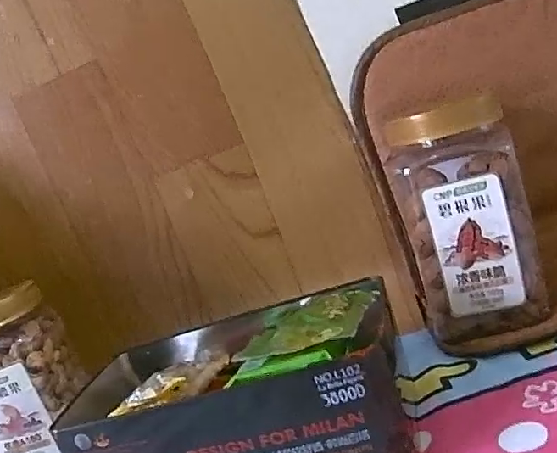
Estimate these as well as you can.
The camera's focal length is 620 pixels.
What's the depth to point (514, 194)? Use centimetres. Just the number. 41.6
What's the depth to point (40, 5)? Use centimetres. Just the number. 50.4
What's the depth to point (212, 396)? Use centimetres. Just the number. 31.4
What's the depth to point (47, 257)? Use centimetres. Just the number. 56.5
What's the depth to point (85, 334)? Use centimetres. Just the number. 58.0
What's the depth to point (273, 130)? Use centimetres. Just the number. 53.4
